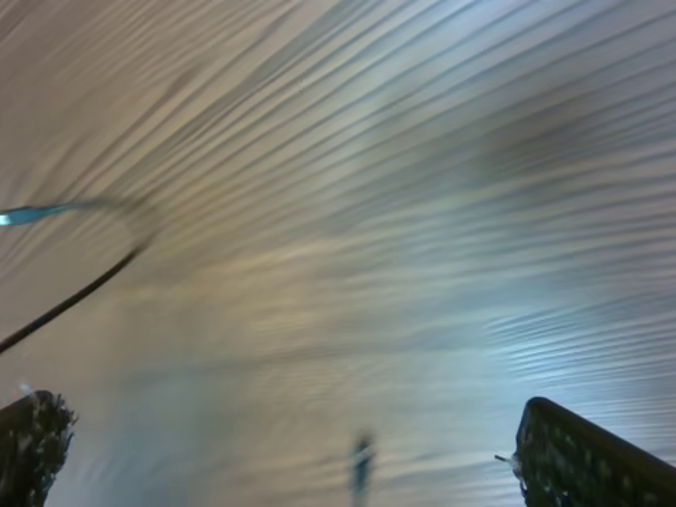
- Tell me the depth offset from point (533, 345) to point (40, 161).
- Approximately 7.0 centimeters
- Give me the range from the camera to point (634, 141).
- Approximately 20.9 centimeters
- distance camera point (10, 251)
- Approximately 37.6 centimeters
- Where along the depth axis is point (141, 448), counting from the camera?
- Approximately 41.5 centimeters
